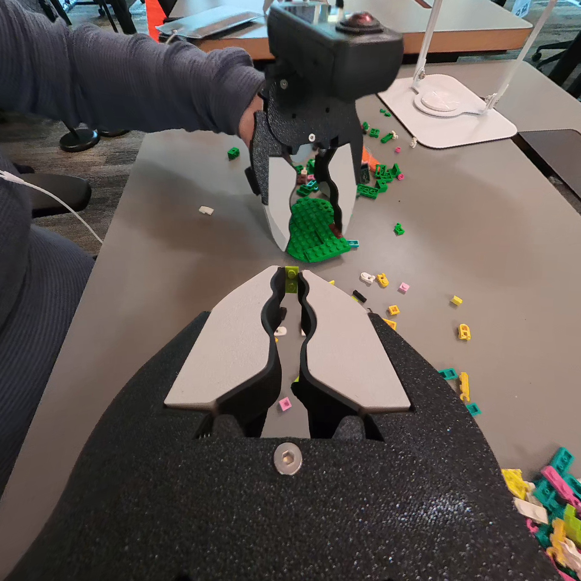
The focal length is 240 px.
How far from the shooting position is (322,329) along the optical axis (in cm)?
8.6

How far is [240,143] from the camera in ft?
1.270

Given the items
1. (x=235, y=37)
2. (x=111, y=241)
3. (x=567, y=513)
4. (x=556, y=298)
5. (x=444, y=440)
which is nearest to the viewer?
(x=444, y=440)

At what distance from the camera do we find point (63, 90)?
26.6 cm

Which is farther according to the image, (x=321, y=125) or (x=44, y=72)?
(x=44, y=72)

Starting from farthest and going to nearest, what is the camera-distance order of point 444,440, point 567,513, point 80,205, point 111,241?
point 80,205
point 111,241
point 567,513
point 444,440

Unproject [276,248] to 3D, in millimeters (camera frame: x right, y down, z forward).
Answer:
(-17, -49, 281)

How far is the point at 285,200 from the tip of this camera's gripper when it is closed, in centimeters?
11.5

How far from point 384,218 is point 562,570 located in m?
0.304

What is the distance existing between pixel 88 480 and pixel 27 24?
0.409 meters

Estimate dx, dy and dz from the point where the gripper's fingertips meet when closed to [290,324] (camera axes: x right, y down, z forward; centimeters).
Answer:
(0.0, 4.3, 9.2)

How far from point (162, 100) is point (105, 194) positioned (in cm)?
149.5

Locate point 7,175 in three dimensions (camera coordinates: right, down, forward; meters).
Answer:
(-0.232, -0.095, 0.200)

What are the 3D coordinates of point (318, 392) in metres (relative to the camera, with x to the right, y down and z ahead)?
(0.008, 0.029, 0.068)

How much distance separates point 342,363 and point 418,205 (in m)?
0.310

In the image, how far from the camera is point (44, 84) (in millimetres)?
258

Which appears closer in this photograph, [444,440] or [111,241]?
[444,440]

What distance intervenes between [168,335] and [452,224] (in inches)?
13.46

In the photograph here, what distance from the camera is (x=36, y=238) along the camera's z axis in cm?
25.4

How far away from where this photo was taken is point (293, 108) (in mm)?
193

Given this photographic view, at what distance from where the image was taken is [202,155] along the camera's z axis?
370 mm

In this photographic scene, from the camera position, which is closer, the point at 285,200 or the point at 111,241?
the point at 285,200

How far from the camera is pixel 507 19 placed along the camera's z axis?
0.514 m

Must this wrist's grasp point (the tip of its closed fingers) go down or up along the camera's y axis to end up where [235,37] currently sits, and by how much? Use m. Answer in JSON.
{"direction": "up", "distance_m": 0.480}

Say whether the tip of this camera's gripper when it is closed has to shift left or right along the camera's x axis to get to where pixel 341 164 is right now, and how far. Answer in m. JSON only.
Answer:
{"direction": "right", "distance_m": 0.048}

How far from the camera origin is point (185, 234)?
11.52 inches

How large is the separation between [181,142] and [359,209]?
0.304 meters
